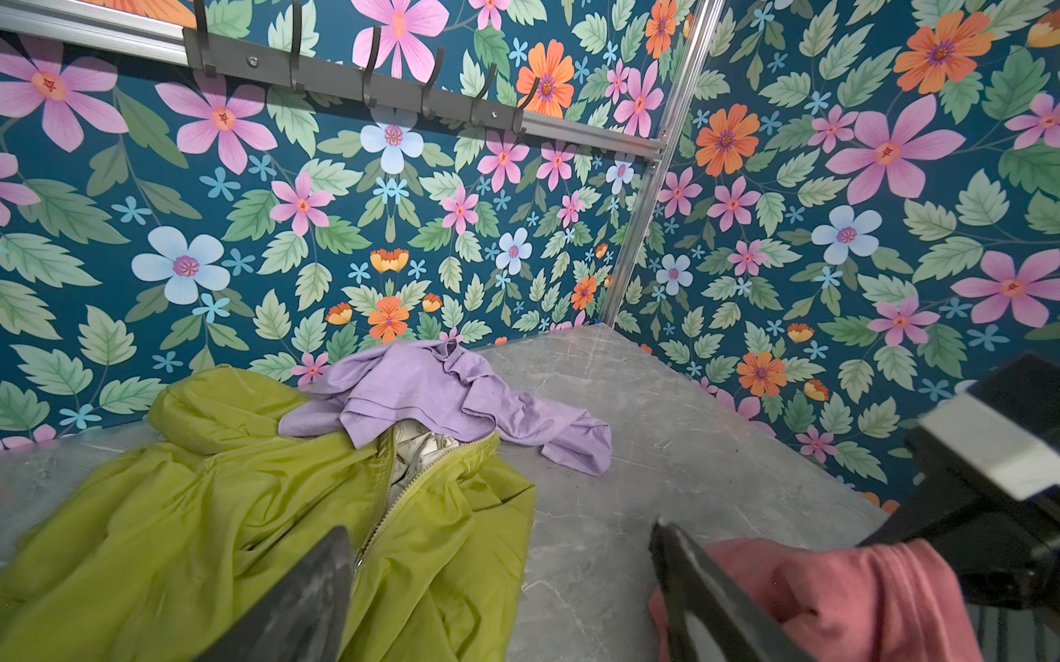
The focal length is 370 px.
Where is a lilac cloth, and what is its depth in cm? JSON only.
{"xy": [435, 396], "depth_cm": 46.0}
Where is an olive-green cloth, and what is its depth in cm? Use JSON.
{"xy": [228, 514], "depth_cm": 30.5}
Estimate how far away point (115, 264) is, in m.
0.41
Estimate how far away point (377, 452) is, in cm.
45.2
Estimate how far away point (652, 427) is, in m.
0.64
